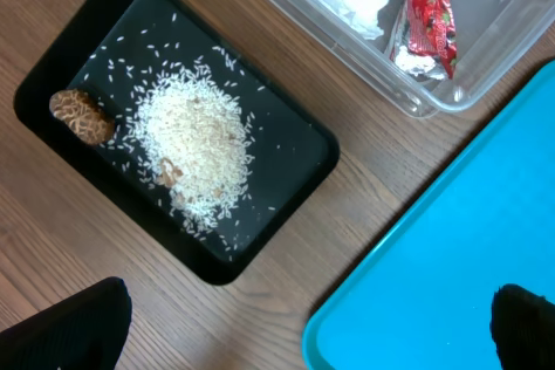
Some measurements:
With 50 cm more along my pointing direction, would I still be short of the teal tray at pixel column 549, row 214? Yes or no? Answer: No.
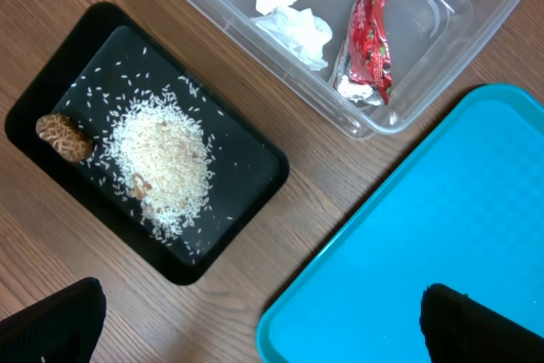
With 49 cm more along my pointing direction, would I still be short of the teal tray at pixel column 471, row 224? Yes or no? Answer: No.
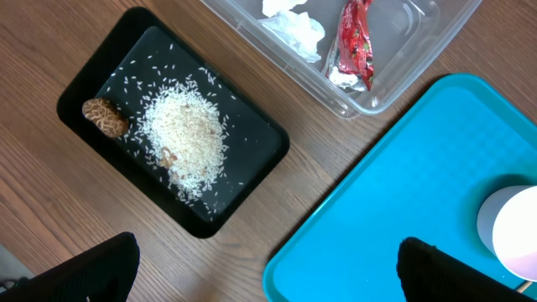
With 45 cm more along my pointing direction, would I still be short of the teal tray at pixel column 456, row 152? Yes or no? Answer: No.
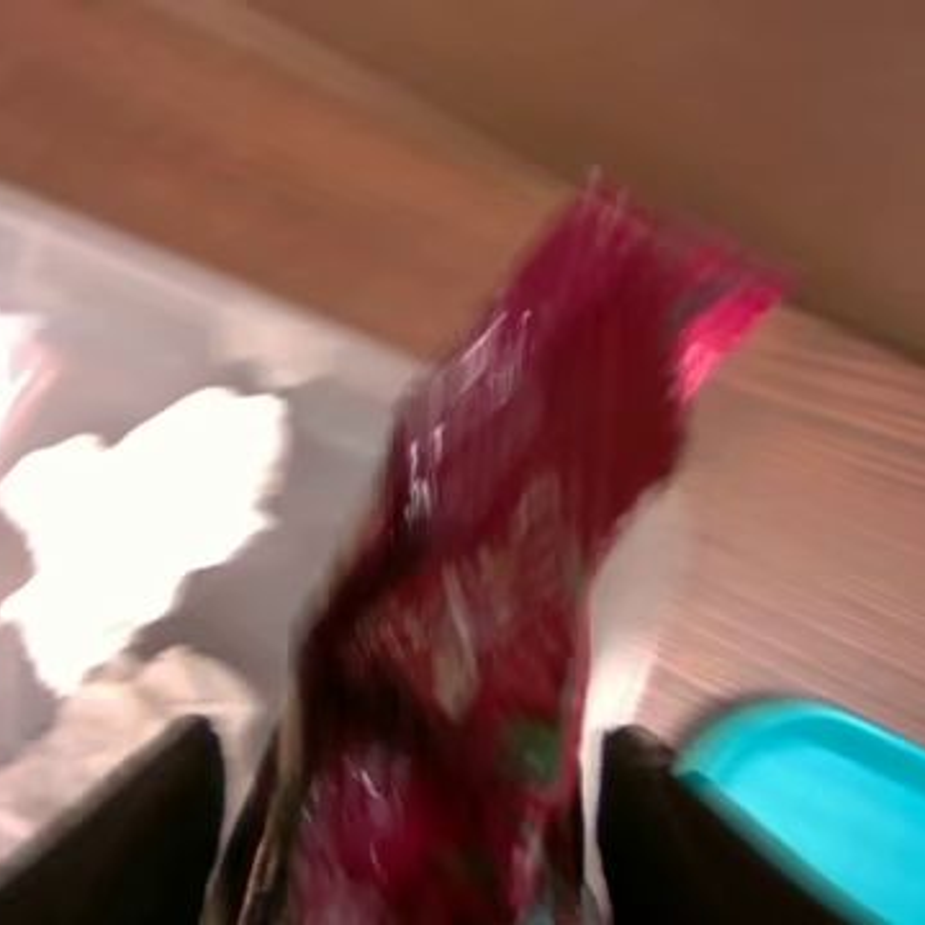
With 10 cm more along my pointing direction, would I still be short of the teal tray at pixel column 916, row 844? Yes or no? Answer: Yes.
